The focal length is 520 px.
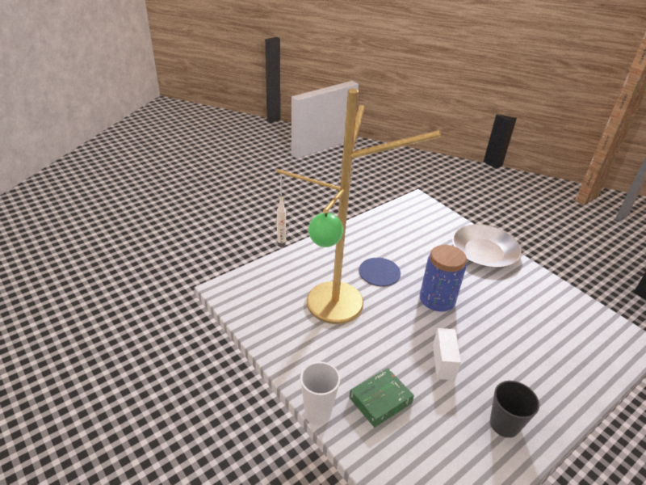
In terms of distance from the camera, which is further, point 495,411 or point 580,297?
point 580,297

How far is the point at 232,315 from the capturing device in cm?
112.5

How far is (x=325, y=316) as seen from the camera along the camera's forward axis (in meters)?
1.117

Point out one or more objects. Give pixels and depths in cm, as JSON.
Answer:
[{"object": "jar", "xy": [442, 277], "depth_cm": 109.4}, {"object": "ball", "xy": [325, 229], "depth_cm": 81.2}, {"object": "box", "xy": [381, 397], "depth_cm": 94.8}, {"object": "cup", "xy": [515, 404], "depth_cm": 94.4}]

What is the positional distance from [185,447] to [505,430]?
4.021ft

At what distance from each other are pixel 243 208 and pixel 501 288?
1889 millimetres

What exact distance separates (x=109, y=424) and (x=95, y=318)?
546mm

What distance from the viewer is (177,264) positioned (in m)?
2.492

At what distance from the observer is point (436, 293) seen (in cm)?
112.5

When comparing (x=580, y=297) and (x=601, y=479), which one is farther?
(x=601, y=479)

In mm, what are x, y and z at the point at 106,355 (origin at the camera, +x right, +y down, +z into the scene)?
(-861, 449, 2053)

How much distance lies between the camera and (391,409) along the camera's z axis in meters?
0.929

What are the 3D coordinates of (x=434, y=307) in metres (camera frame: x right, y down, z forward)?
(0.248, 0.145, 1.152)

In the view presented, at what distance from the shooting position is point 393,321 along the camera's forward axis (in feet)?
3.719

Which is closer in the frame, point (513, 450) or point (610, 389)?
point (513, 450)

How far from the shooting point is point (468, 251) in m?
1.330

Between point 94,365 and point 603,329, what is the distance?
1.768 metres

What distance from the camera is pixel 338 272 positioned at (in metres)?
1.095
